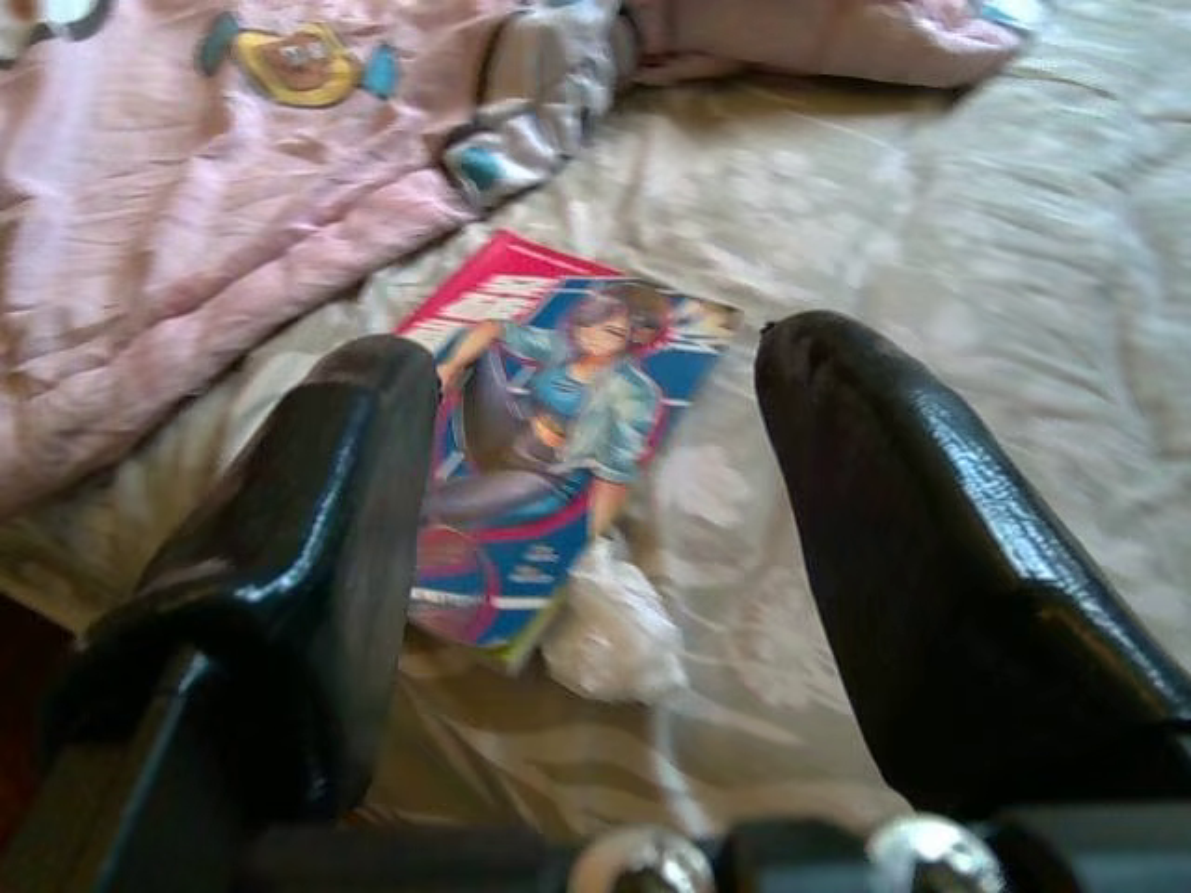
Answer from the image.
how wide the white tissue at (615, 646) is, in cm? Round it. I'd say 5 centimetres.
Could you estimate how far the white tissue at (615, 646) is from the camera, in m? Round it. Its depth is about 0.26 metres.
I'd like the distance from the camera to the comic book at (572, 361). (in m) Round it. Depth: 0.35 metres.
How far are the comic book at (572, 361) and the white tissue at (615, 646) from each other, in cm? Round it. Straight line: 14 centimetres.
